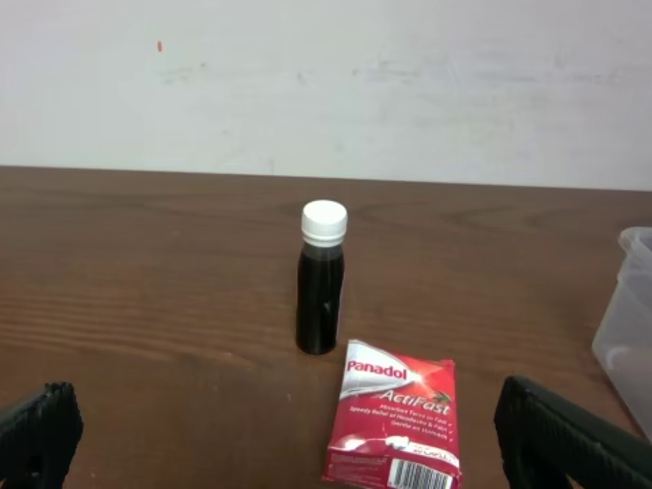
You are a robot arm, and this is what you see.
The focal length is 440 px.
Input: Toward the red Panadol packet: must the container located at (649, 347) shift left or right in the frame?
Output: left
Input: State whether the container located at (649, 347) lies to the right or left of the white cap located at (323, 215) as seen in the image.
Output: right
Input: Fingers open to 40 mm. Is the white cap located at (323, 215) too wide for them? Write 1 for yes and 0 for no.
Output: 0
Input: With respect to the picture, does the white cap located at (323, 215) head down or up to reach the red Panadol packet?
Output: down
